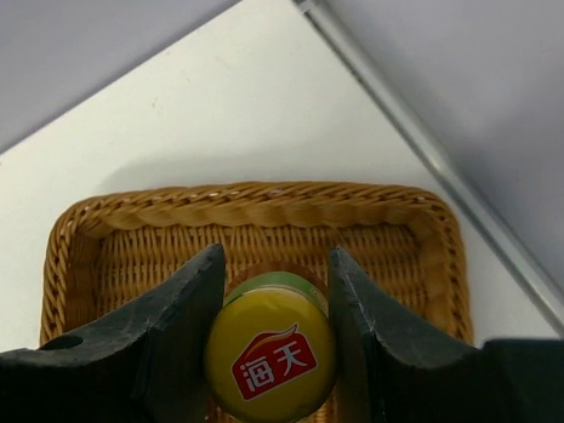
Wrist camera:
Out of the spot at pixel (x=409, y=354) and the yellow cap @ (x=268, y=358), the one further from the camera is the yellow cap @ (x=268, y=358).
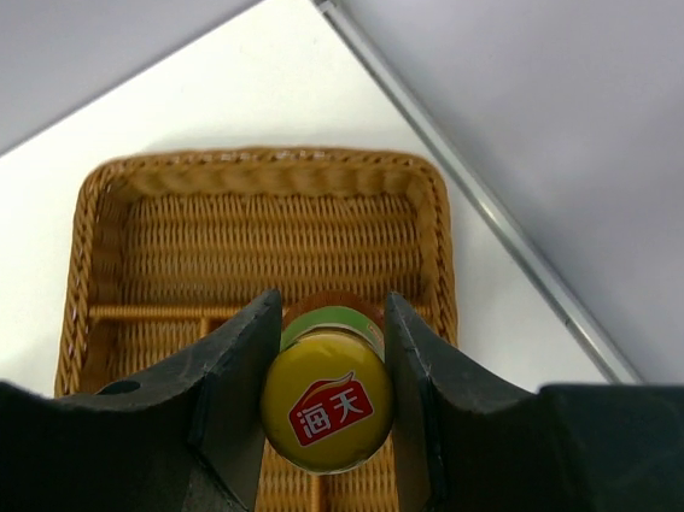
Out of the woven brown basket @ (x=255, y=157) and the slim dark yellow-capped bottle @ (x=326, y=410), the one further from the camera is the woven brown basket.
